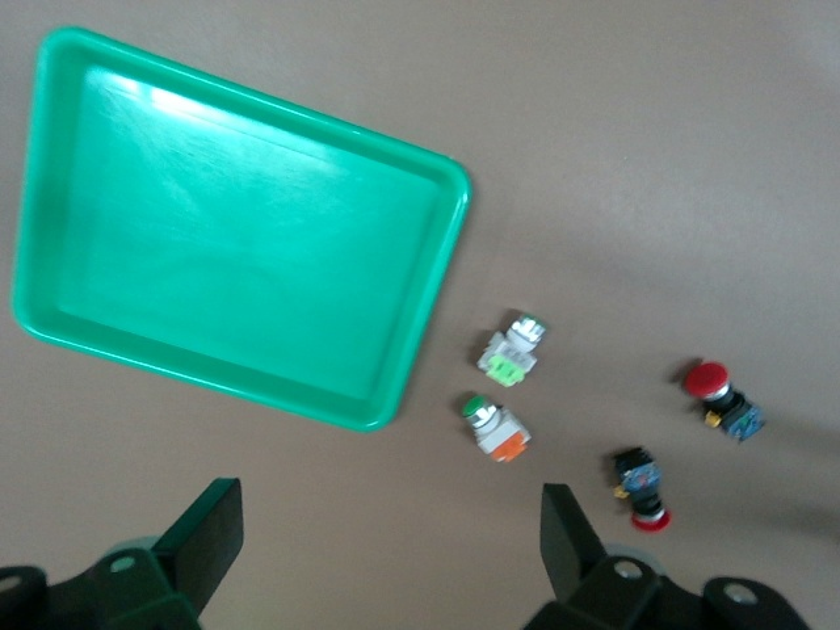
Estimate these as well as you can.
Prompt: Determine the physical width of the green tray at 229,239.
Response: 336 millimetres

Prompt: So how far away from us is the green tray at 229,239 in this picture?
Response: 436 millimetres

